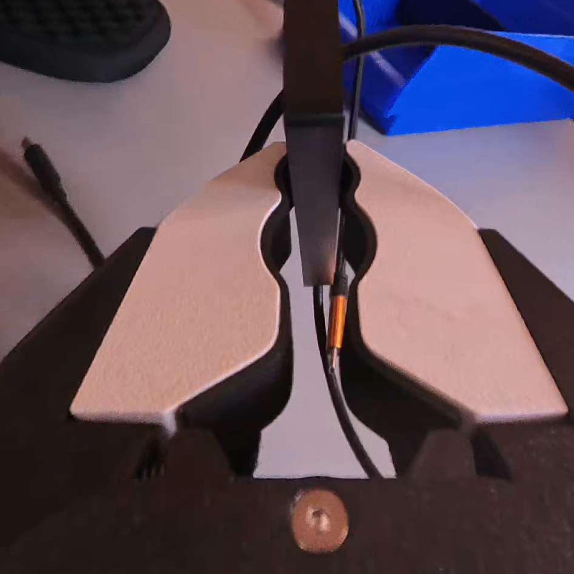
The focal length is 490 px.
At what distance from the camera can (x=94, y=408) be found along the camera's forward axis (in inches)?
2.80

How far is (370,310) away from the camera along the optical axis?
8.0 cm

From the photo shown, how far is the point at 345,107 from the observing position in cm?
37.1

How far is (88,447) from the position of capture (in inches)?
2.67

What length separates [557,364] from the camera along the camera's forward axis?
0.07 m

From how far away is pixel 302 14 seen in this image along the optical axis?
0.08 metres

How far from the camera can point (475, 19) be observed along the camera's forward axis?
39.5cm
